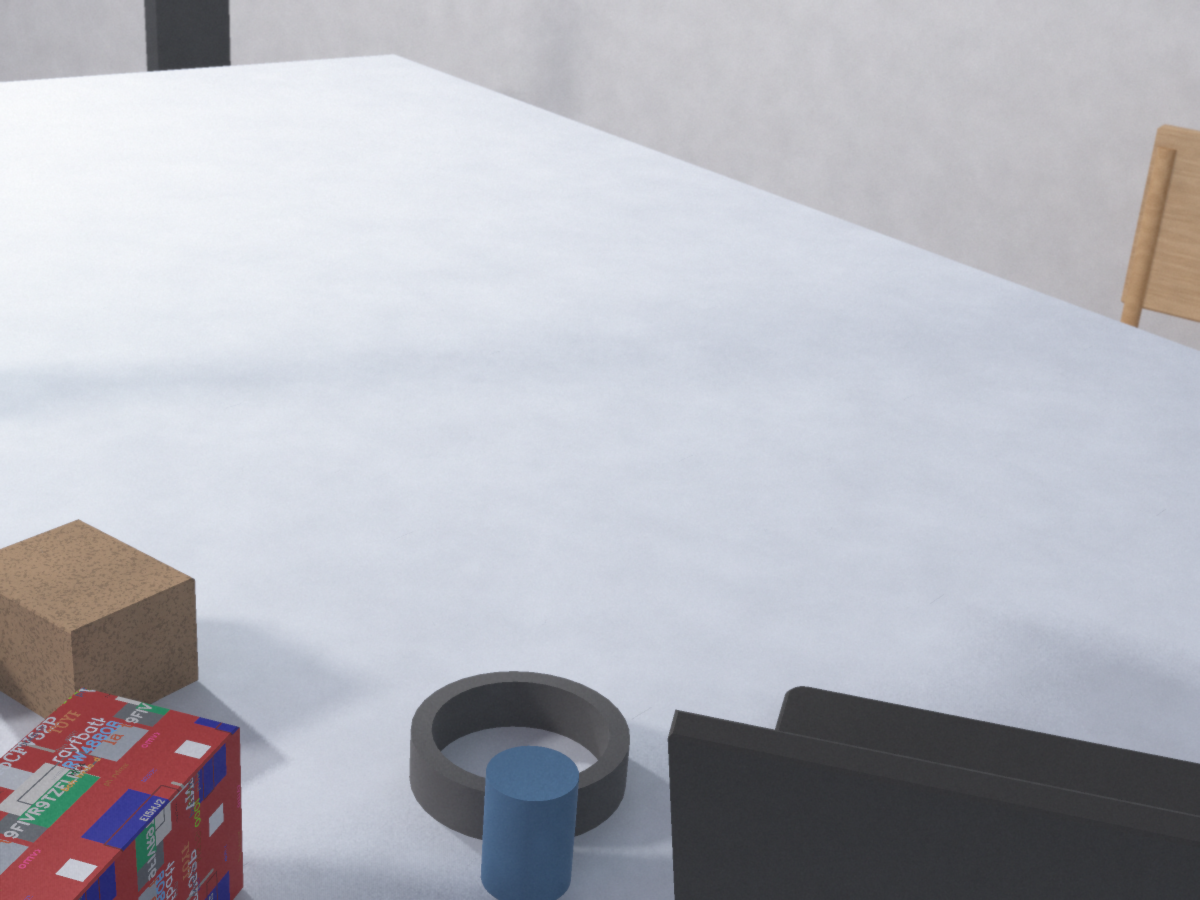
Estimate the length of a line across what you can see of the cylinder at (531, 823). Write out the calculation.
True size ~ 3.5 cm
Edges: (483, 821), (574, 825)
Size in pixels = sqrt((574 - 483)**2 + (825 - 821)**2) = 91 px
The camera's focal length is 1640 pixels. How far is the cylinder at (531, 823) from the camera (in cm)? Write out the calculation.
Depth = focal length * true size / size in pixels = 1640 * 3.5 / 91 = 63.1 cm
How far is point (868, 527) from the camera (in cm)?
95.4
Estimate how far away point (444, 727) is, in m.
0.718
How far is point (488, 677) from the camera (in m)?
0.734
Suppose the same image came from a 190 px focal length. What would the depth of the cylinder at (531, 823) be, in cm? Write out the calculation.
Depth = focal length * true size / size in pixels = 190 * 3.5 / 91 = 7.3 cm
